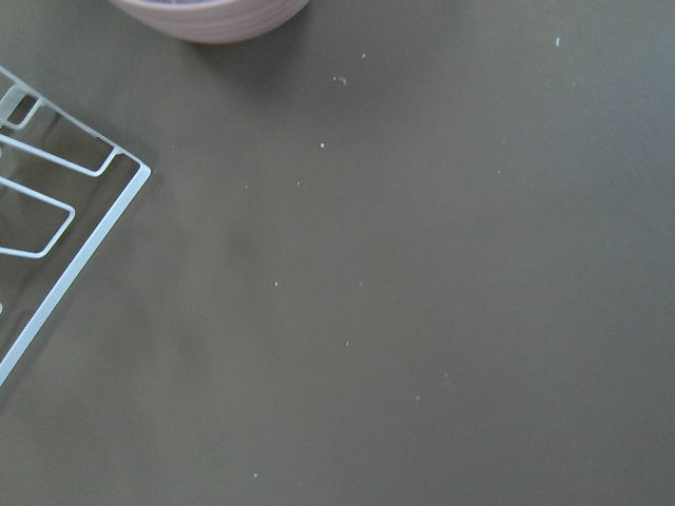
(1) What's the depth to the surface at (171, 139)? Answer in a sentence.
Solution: In this image, the depth of the surface at (171, 139) is roughly 37.4 centimetres.
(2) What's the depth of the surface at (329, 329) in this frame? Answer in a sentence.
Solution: From where the picture was taken, the surface at (329, 329) is about 34.3 centimetres away.
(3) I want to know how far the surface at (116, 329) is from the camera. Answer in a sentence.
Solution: Measured from the camera, the surface at (116, 329) is 35.1 centimetres away.
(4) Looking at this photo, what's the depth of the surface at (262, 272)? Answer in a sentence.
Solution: From where the picture was taken, the surface at (262, 272) is about 35.3 centimetres away.
